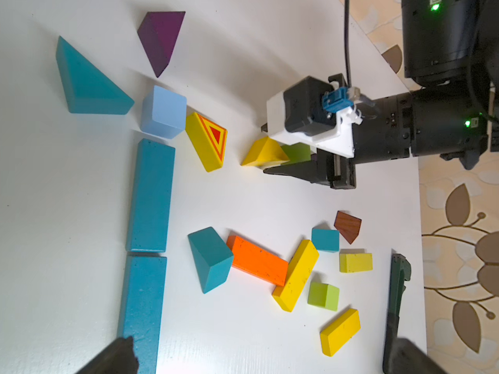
### Given the gripper's current pointing direction, how far ahead of the fingertips is the teal bars (cm)? No need to be exact. Return JSON.
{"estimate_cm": 14}

### What about the pale blue cube, within 30cm of the jaw tips? Return JSON.
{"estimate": true}

### sideways move needed to align with the teal bars (cm)? No need to be exact. Return JSON. Use signs: + is right.
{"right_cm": -10}

